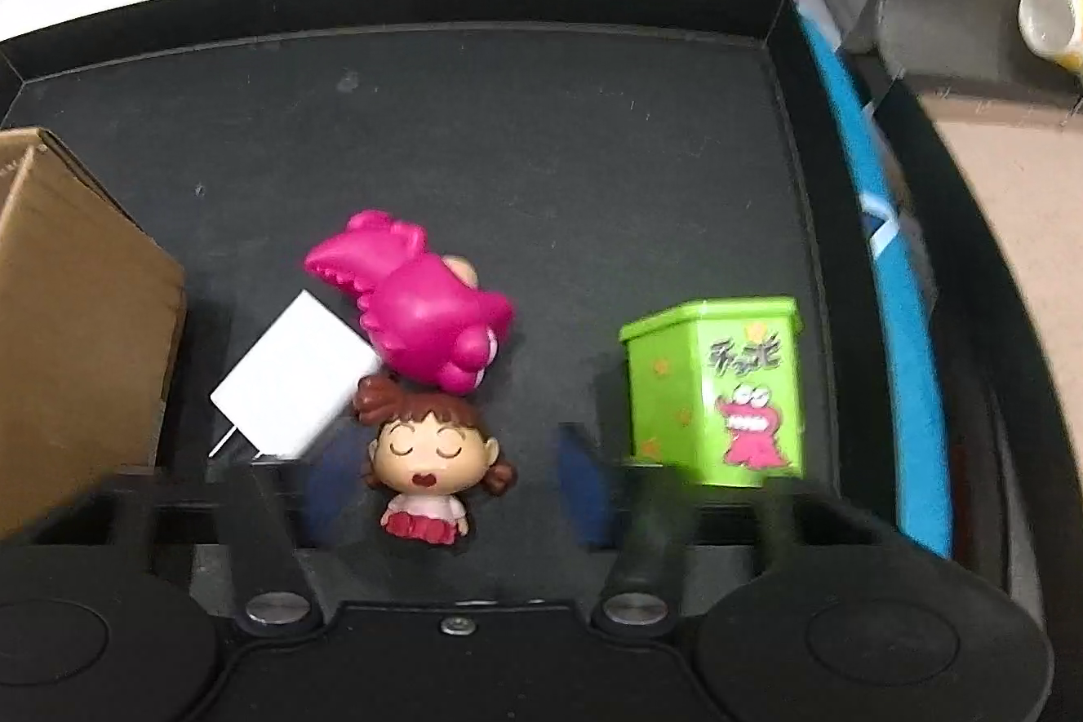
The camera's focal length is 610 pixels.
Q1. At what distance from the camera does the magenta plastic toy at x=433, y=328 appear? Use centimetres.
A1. 17.0 centimetres

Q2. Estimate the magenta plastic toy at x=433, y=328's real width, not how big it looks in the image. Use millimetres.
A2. 36 millimetres

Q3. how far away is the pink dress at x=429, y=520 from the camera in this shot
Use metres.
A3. 0.161 metres

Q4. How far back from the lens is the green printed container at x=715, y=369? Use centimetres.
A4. 14.4 centimetres

